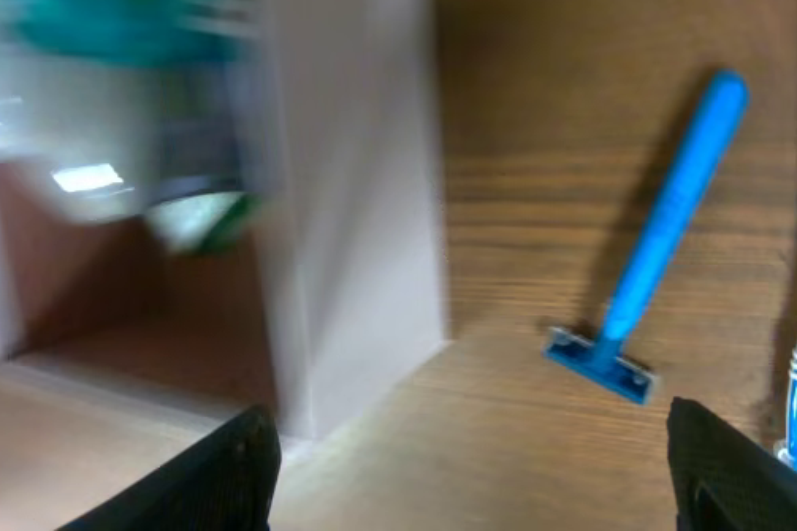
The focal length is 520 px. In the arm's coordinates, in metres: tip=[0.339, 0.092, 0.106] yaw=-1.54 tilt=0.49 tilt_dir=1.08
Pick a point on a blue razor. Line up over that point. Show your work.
Blue razor: at (596, 362)
Spot straight below the gripper: (589, 282)
Error right in the image ≈ 0.006 m
Error up in the image ≈ -0.027 m
Image right, in the arm's axes = (cos(yaw), sin(yaw)) = (cos(-1.54), sin(-1.54)) = (0.031, -1.000)
Image up, in the arm's axes = (-sin(yaw), cos(yaw)) = (1.000, 0.031)
Move = error right × image right + error up × image up = 0.006 × (0.031, -1.000) + (-0.027) × (1.000, 0.031) = (-0.027, -0.007) m
Target = tip + move = (0.339, 0.092) + (-0.027, -0.007) = (0.312, 0.085) m
Distance to move = √((-0.027)² + (-0.007)²) = 0.028 m
Lined up already (within 0.02 m)? 0.028 ≥ 0.02, so no
